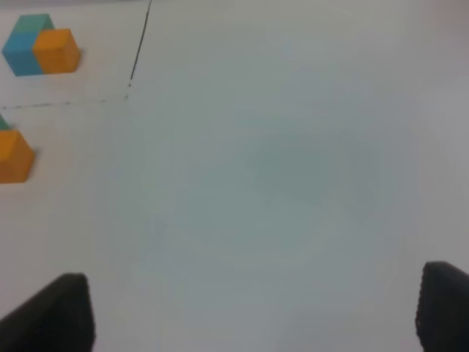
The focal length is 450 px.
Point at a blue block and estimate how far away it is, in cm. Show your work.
Location: (18, 54)
Opposite edges: (19, 33), (24, 74)
Size in pixels = √((24 − 19)² + (74 − 33)²) = 41 px
Physical size ≈ 5.0 cm
Distance from the camera = focal length × physical size / size in pixels = 450 × 5.0 / 41 = 54.9 cm
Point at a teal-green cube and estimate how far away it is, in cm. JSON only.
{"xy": [28, 23], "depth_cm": 56.7}
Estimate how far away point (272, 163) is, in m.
0.46
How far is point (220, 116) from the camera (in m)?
0.50
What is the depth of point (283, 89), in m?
0.53
